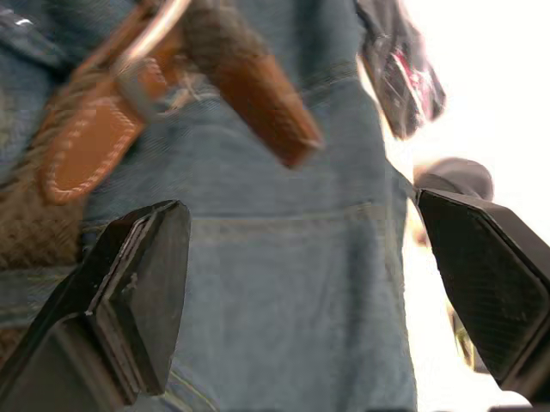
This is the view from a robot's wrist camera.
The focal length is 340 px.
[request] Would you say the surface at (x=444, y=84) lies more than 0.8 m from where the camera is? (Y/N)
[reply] N
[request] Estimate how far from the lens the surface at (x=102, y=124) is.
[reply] 9.8 cm or so.
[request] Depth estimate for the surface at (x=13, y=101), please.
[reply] It's about 9.9 cm away.
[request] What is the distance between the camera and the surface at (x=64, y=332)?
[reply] 5.3 cm or so.
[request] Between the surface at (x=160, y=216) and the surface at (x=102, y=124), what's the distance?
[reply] Approximately 4.0 cm.
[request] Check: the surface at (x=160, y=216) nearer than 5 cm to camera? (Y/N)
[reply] N
